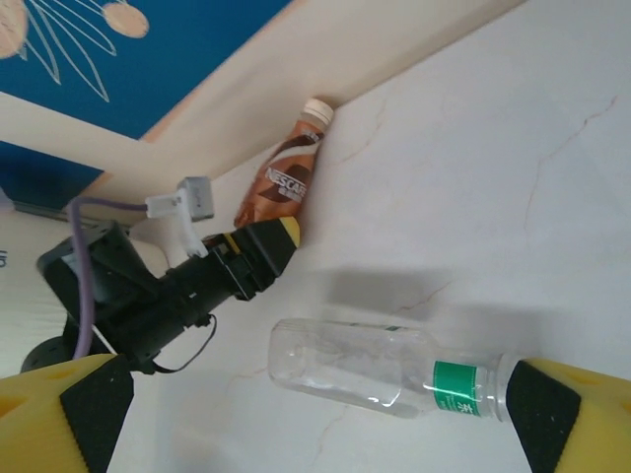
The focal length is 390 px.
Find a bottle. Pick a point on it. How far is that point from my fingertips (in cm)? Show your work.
Where the fingertips would meet: pixel (319, 374), depth ≈ 9.4 cm
Bottle: pixel (385, 369), depth ≈ 27.6 cm
Forward = object depth - fingertip depth = 27.6 - 9.4 = 18.2 cm
Right of the fingertips ≈ 5.0 cm
Down from the fingertips ≈ 6.1 cm
Distance = √(forward² + right² + down²) = √(18.2² + 5.0² + 6.1²) = 19.8 cm
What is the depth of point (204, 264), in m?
0.353
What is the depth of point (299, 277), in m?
0.429
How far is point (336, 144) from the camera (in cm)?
42.7
